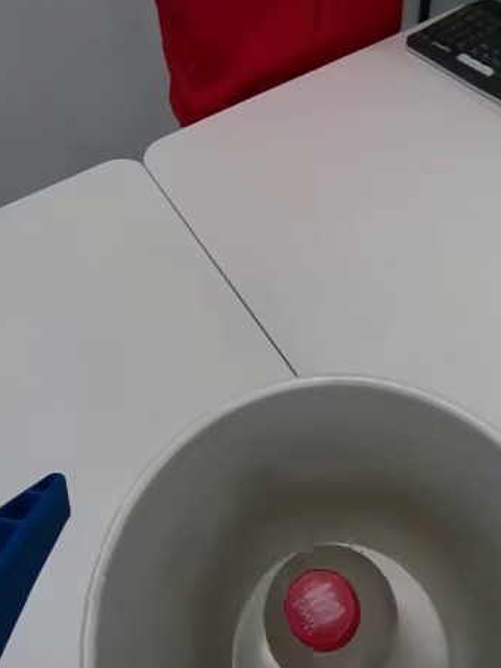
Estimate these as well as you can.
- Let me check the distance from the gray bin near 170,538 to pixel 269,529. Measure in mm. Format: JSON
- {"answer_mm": 99}
